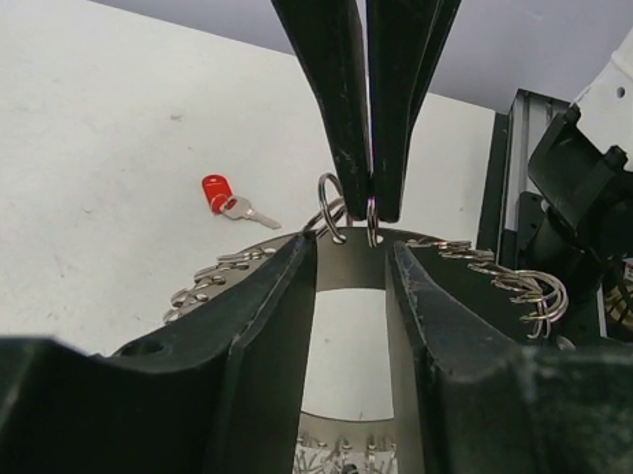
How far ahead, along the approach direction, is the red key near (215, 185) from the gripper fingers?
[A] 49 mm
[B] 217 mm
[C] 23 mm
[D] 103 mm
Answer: B
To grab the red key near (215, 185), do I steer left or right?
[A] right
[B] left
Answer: B
